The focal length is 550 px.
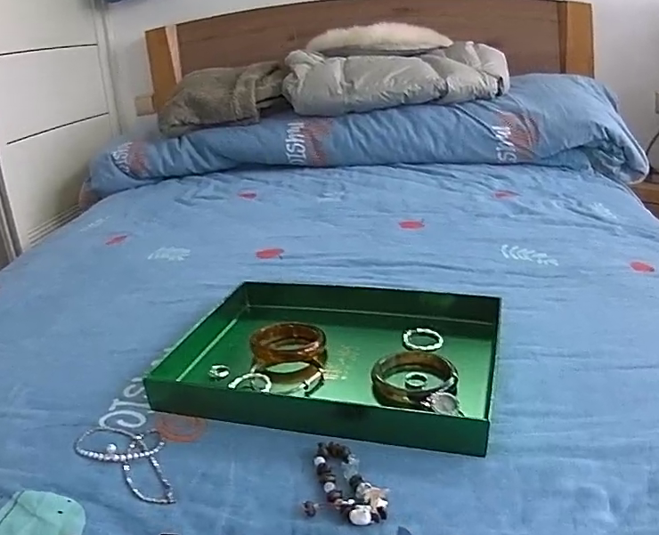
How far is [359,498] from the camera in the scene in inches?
13.37

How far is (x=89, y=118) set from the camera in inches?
74.56

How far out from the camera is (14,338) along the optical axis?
66.4 centimetres

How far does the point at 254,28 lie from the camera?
1.82 metres

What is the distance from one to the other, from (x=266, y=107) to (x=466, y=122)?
532 mm

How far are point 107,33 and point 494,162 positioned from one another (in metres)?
1.56

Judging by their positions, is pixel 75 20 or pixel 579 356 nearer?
pixel 579 356

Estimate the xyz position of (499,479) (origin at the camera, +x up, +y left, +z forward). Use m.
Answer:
(-0.144, -0.121, 0.352)

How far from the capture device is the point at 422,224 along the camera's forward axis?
0.93 meters

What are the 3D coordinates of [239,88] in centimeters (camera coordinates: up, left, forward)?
(51.0, 24.2, 147.0)

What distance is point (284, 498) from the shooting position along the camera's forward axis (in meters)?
0.35

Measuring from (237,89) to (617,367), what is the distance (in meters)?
1.27

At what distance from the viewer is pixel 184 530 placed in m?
0.33

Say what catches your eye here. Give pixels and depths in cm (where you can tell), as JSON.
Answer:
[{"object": "silver bead necklace", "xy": [129, 457]}, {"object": "dark beaded bracelet", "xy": [349, 488]}, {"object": "green tray", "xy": [325, 412], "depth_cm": 40.7}]

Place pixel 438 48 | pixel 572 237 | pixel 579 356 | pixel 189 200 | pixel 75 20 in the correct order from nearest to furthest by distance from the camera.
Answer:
pixel 579 356
pixel 572 237
pixel 189 200
pixel 438 48
pixel 75 20

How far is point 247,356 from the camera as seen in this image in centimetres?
54.1

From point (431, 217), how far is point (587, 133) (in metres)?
0.67

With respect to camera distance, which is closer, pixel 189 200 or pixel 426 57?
pixel 189 200
